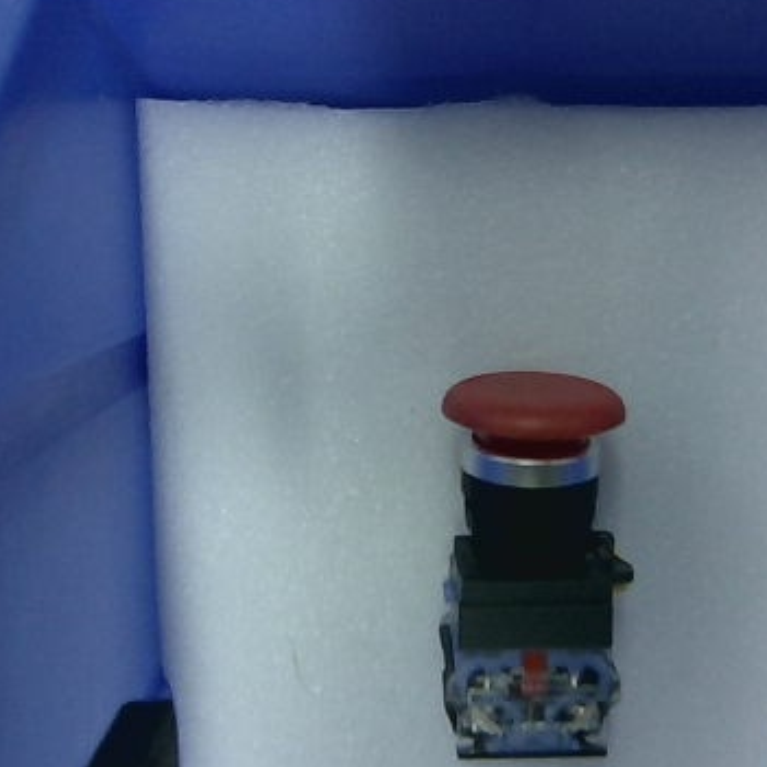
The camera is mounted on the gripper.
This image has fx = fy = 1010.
To touch the red button near (521, 411), the robot must shift its gripper 9 millimeters to the right, 41 millimeters up and 48 millimeters forward.
